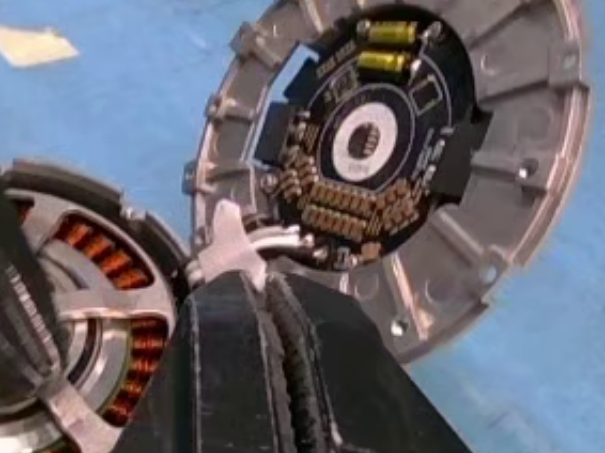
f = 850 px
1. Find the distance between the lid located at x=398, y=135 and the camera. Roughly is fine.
0.16 m
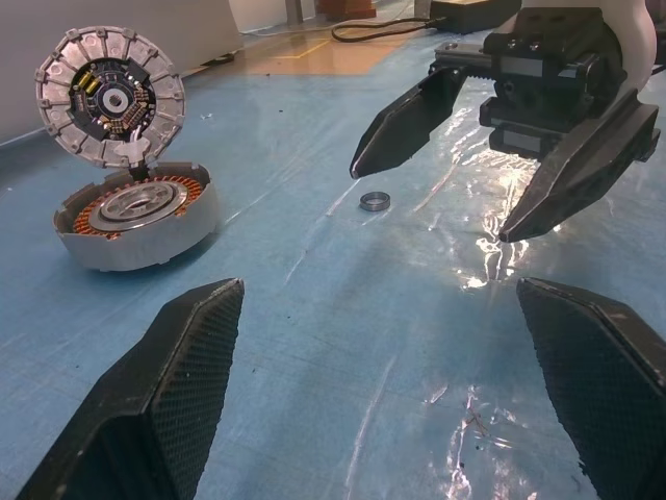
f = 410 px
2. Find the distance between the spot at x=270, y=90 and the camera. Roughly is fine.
0.53 m
